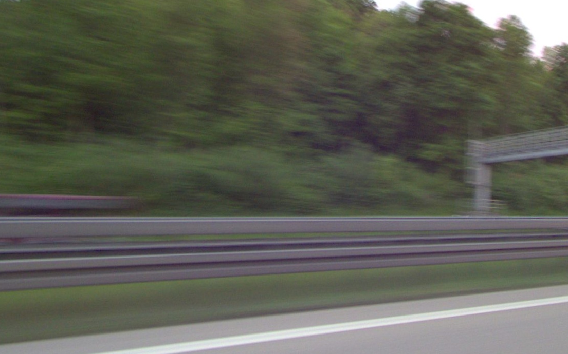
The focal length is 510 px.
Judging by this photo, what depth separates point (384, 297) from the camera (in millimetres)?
7174

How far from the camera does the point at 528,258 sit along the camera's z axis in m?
10.1

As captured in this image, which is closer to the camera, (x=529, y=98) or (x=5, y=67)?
(x=5, y=67)

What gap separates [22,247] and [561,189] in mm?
50162

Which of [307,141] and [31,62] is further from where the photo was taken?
[307,141]

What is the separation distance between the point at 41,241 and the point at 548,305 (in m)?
7.74

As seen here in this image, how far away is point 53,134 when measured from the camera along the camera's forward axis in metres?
37.3

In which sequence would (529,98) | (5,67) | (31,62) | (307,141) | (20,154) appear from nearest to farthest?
(20,154), (5,67), (31,62), (307,141), (529,98)

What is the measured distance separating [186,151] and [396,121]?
65.0 feet

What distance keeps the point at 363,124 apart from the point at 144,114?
23.8 meters

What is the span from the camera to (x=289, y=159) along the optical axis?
37170 millimetres

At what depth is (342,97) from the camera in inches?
1943

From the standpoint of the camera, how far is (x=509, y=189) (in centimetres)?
4466

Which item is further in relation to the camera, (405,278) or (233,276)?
(405,278)

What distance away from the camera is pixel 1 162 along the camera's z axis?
28.3m

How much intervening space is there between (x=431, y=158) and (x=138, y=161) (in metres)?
27.9

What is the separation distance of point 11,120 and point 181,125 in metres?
10.8

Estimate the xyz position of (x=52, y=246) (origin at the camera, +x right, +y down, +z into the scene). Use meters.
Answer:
(-3.67, 1.08, 8.63)

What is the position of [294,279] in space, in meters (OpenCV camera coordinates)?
(0.18, 1.53, 7.81)

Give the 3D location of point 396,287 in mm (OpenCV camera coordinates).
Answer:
(1763, 1670, 7744)

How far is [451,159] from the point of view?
45.1m

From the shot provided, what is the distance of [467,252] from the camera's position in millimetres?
8350

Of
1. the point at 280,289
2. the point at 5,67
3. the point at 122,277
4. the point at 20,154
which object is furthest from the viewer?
the point at 5,67
